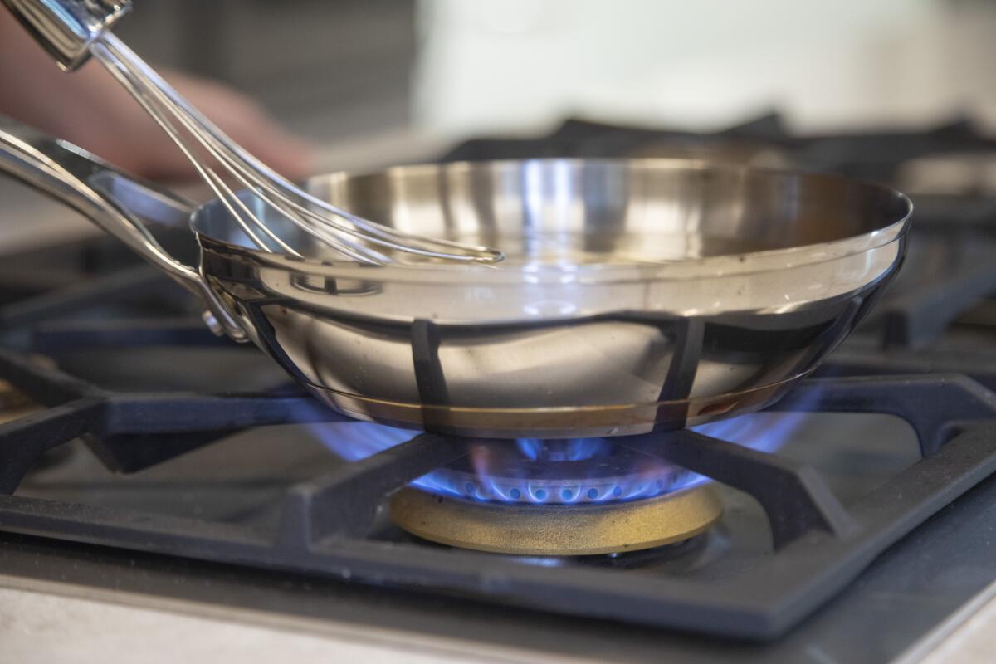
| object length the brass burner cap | 89 millimeters |
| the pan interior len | 237 millimeters |
